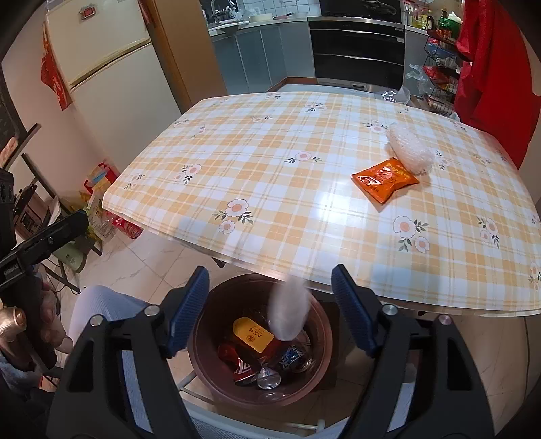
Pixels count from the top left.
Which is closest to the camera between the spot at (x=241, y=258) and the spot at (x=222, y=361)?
the spot at (x=241, y=258)

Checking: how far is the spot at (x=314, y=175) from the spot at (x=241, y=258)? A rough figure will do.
19 cm

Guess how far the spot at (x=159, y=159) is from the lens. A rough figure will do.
51 cm

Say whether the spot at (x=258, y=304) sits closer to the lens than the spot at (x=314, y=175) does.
no

